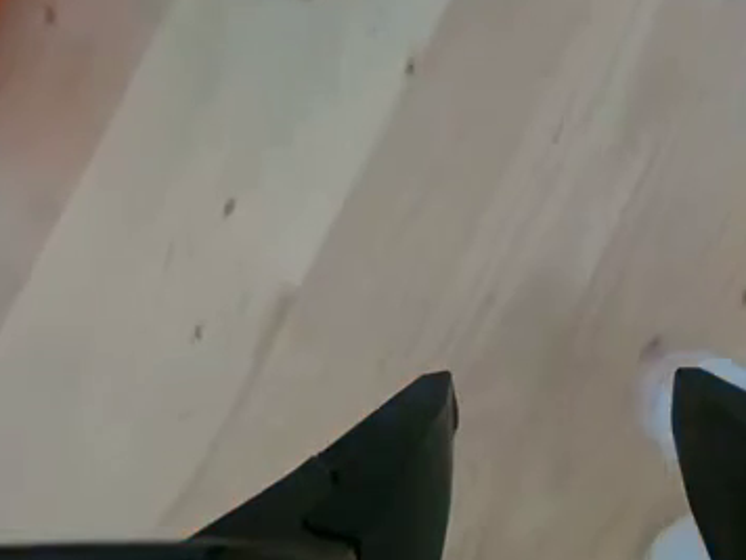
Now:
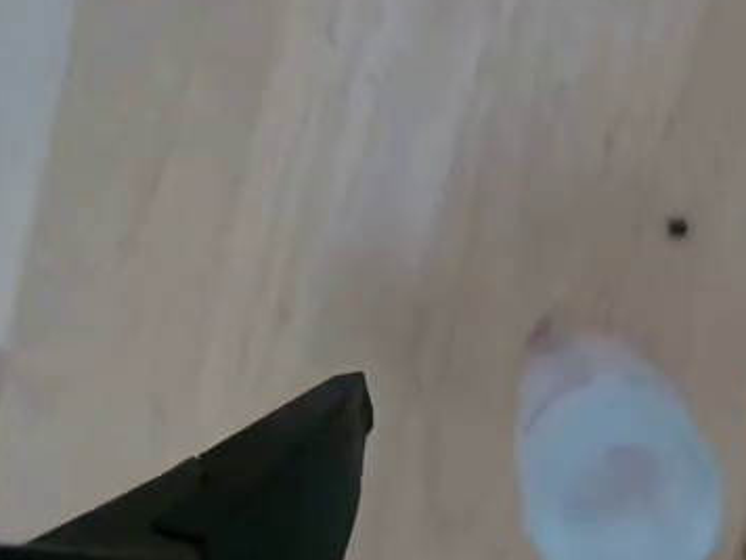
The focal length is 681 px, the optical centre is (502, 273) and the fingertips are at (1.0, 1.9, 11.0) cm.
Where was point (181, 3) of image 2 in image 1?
[468, 100]
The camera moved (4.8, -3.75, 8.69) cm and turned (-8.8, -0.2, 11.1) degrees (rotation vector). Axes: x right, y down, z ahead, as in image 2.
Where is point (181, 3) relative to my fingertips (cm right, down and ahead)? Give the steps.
Same point in image 1: (468, 100)
Lens distortion: small
Without the rotation = (468, 100) rotated by (8.8, 0.2, -11.1) degrees = (424, -6)
Disparity in x = 424 - 181 = 243 px
Pixels from centre = 424 - 502 = -78 px
Depth = (focal length × move right - pixels from centre × move ahead) / disparity = (681 × 4.8 - (-78) × 8.69) / 243 = (3268.8 - (-677.82)) / 243 = 3946.62 / 243 = 16.2 cm
Right of the camera = (x - centre x) × depth / focal length = (181 - 502) × 16.2 / 681 = -7.6 cm
Down from the camera = (y - centre y) × depth / focal length = (3 - 273) × 16.2 / 681 = -6.4 cm
From the fingertips = (right, down, depth) - fingertips = (-7.6, -6.4, 16.2) - (1.0, 1.9, 11.0) = (-8.6, -8.3, 5.2) cm
If I closed now, would that point be between the fingertips? no
